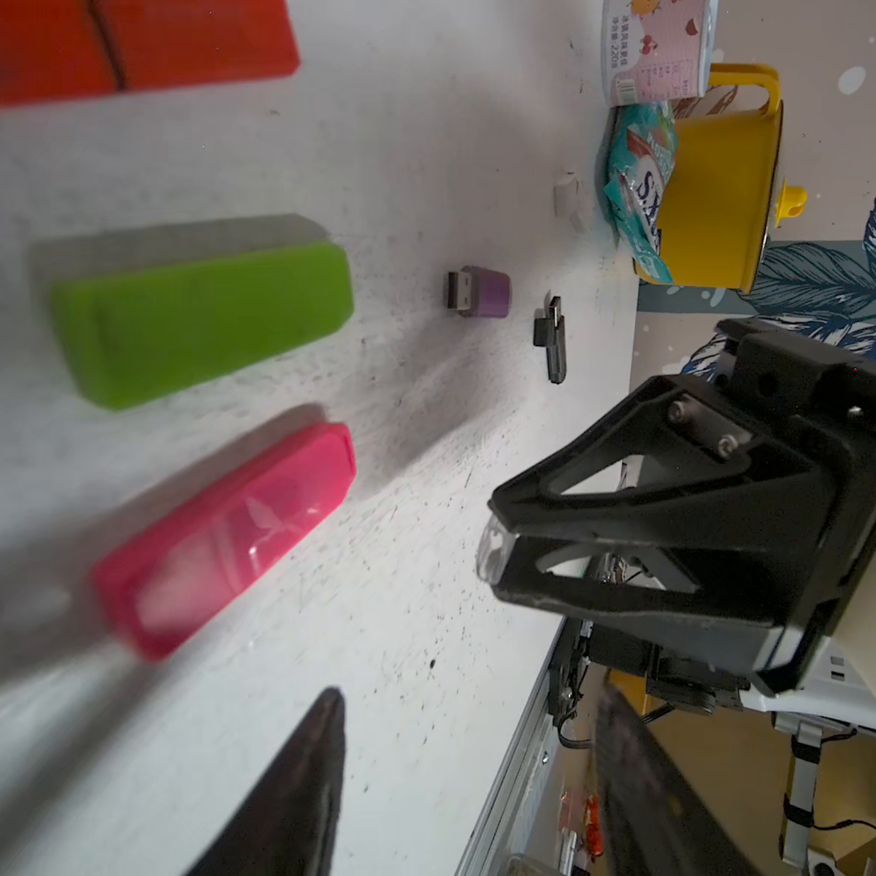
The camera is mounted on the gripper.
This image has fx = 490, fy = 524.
Suppose the image is cut down the middle and the two halves trade places. Would the small pink cover near (187, 567) then sit in the left-hand half? Answer: no
If someone looks at a mirrored copy of this photo, which side, right or left, should they search for the small pink cover near (187, 567)? Answer: right
